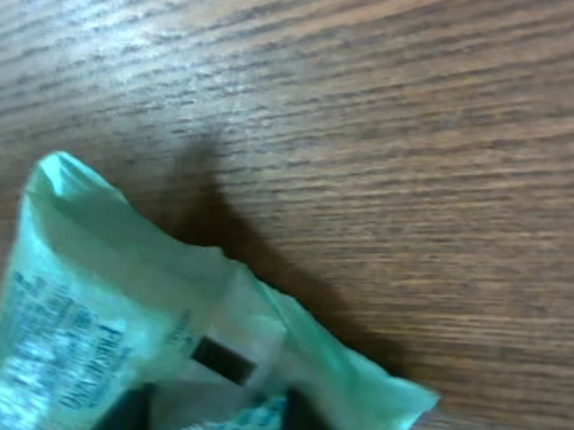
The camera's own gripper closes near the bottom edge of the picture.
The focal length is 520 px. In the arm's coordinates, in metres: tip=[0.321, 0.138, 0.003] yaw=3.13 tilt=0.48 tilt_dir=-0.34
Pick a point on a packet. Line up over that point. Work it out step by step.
Packet: at (130, 310)
Going straight down, the gripper lands at: (215, 414)
Gap right in the image ≈ -0.011 m
Gap up in the image ≈ 0.022 m
Image right, in the arm's axes = (cos(yaw), sin(yaw)) = (cos(3.13), sin(3.13)) = (-1.000, 0.012)
Image up, in the arm's axes = (-sin(yaw), cos(yaw)) = (-0.012, -1.000)
Move = gap right × image right + gap up × image up = -0.011 × (-1.000, 0.012) + 0.022 × (-0.012, -1.000) = (0.011, -0.022) m
Goal = tip + move = (0.321, 0.138) + (0.011, -0.022) = (0.332, 0.116) m
Length of the move = √(0.011² + (-0.022)²) = 0.025 m
Already lined up (within 0.02 m)? 0.025 ≥ 0.02, so no
